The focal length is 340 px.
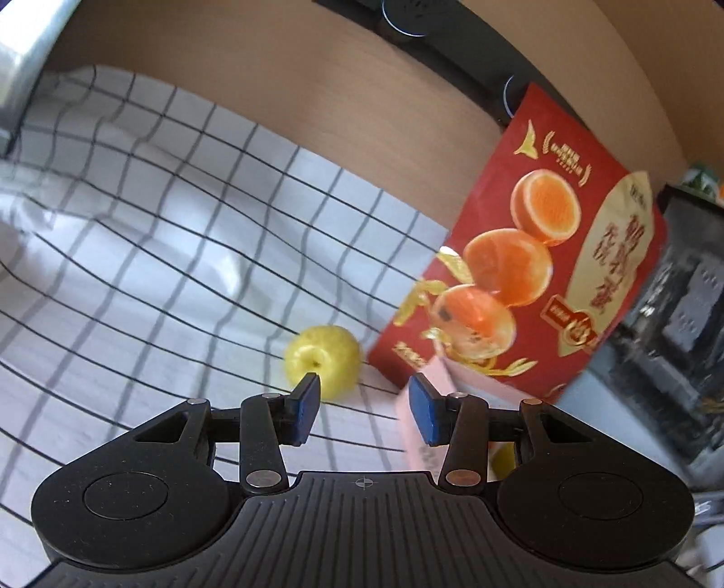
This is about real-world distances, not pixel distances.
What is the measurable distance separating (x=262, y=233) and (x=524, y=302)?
25.1 cm

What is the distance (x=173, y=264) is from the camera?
0.232 meters

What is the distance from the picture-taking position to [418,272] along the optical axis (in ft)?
1.236

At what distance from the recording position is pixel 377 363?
0.351m

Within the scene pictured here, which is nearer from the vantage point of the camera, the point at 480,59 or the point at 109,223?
the point at 109,223

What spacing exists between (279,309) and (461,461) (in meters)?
0.239

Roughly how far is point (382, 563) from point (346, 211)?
317 mm

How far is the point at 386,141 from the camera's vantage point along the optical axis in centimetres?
31.0

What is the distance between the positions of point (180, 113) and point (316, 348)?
9.94 inches

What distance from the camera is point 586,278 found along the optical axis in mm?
294

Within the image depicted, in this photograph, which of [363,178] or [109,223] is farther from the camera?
[363,178]

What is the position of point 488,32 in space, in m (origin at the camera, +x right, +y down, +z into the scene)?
(0.130, -0.275, 0.253)

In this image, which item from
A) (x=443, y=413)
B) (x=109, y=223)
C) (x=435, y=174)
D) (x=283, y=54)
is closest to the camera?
(x=443, y=413)

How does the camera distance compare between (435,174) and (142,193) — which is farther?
(435,174)

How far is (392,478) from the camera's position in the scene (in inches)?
2.45

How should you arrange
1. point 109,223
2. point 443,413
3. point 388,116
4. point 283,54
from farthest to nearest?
point 388,116, point 283,54, point 109,223, point 443,413

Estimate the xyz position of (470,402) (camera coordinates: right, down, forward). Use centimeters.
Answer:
(3.2, 3.1, 9.5)

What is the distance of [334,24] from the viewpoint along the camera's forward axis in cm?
24.4

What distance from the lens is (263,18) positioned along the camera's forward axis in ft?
0.743

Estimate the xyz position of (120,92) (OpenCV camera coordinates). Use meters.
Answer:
(-0.232, -0.196, 0.215)

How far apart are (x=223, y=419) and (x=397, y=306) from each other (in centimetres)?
31.1

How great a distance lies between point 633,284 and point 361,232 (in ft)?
1.108

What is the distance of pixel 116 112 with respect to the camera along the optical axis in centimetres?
22.2
